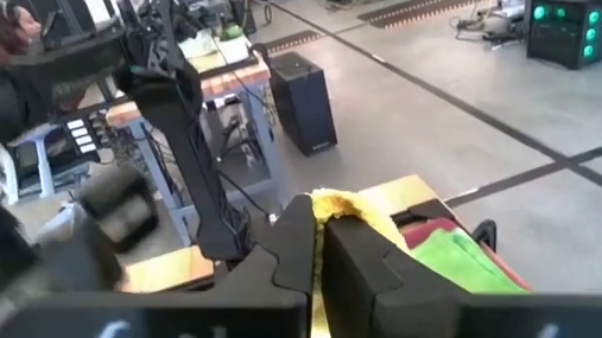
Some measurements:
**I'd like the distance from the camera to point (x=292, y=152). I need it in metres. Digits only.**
2.704

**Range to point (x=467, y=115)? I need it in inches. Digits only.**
104.9

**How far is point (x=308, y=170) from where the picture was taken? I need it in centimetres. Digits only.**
248.1

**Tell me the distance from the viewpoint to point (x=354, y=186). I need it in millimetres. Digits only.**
2256

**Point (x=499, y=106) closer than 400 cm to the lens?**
Yes

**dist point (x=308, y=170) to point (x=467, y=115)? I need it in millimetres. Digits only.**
1163

